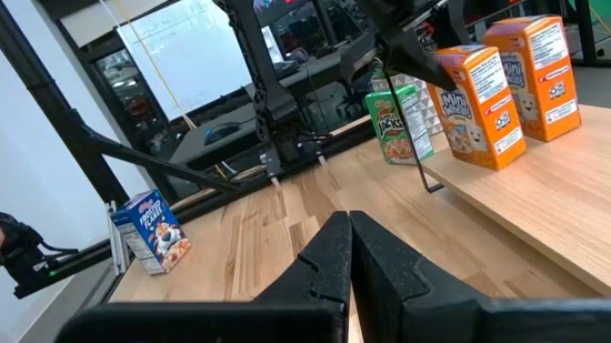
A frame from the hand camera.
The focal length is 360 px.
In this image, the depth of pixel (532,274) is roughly 29.7 centimetres.
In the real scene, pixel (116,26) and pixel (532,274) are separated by 313.6 centimetres, point to point.
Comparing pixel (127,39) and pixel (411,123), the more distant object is pixel (127,39).
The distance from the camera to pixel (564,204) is 28.5 centimetres.
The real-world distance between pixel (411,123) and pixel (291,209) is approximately 24.2 centimetres.
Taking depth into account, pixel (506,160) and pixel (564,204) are 9.5 centimetres apart.
